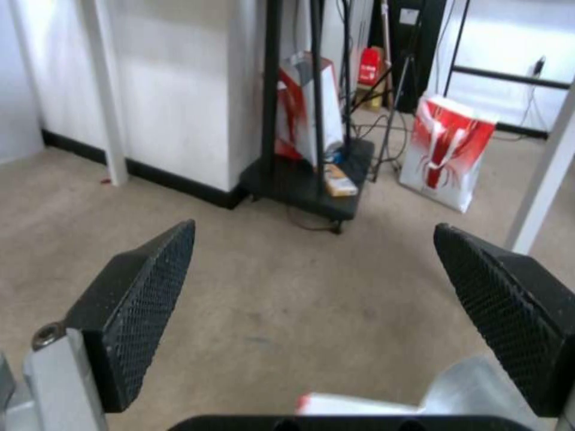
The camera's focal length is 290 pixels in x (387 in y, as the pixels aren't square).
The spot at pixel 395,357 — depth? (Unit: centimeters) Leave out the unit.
64.5

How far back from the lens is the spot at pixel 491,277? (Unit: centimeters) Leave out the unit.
8.8

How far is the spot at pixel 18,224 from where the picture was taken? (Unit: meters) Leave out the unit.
0.838

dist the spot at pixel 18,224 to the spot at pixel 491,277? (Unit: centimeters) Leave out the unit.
113.2

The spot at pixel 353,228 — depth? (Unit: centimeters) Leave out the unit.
101.4

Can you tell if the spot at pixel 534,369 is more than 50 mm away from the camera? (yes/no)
yes

